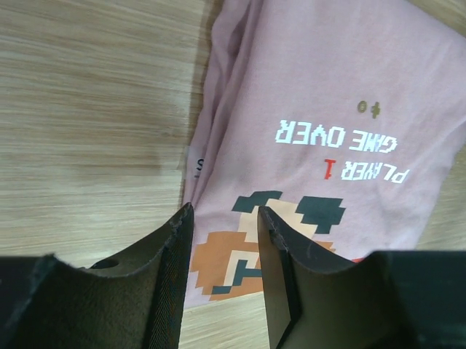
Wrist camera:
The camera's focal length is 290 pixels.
[request] How far left or right should I steer the arm to line up with the pink cloth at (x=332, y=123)? Round it.
[reply] right by 6 cm
[request] Teleop check — nudging the hand 9.8 cm forward, would it still be short of the pink cloth? Write 1 for yes and 0 for no.
[reply] 0
